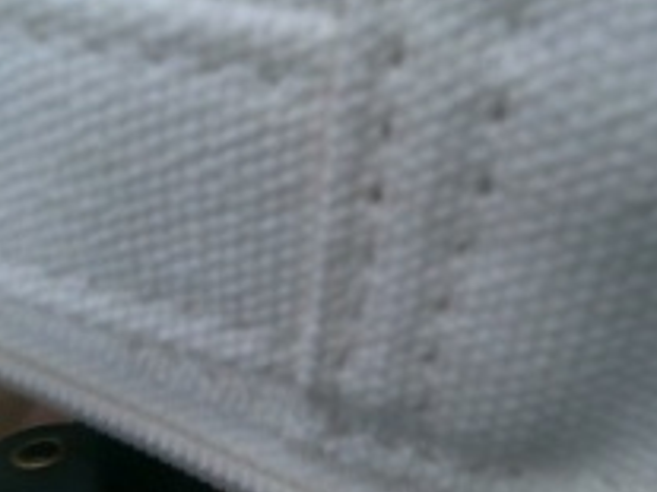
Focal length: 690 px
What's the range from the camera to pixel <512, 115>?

1.8 in.

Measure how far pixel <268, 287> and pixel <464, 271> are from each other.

0.6 in.

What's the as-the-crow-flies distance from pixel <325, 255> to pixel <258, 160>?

0.3 in.

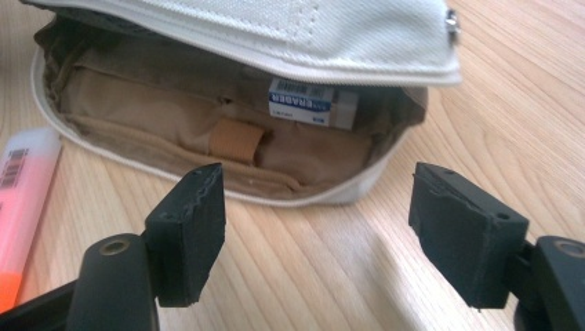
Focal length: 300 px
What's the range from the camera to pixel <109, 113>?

7.0 in.

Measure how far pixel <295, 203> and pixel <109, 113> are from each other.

4.9 in.

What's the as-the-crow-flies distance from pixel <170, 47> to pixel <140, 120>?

2.1 in.

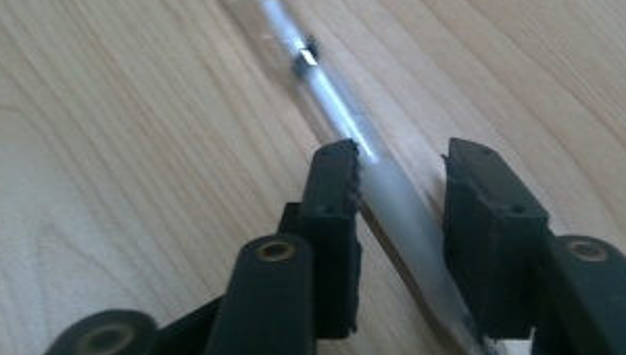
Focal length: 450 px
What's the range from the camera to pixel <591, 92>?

4.5 in.

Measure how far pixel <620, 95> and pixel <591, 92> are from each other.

0.3 in.

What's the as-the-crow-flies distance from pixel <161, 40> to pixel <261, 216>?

2.5 in.

